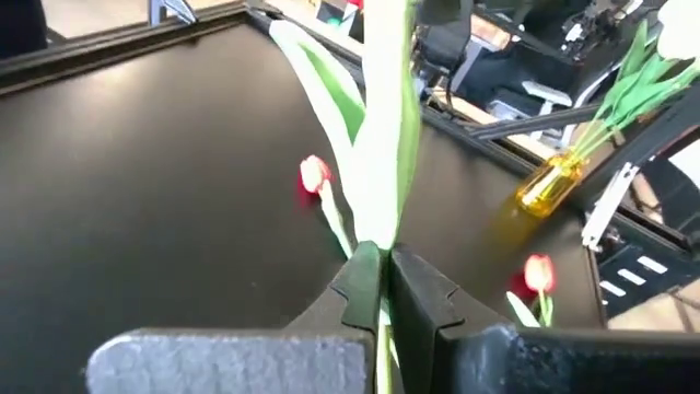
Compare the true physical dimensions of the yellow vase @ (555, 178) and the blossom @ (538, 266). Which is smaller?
the blossom
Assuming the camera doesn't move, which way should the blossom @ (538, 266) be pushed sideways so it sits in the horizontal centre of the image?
left
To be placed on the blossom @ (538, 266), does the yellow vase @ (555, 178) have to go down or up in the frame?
down
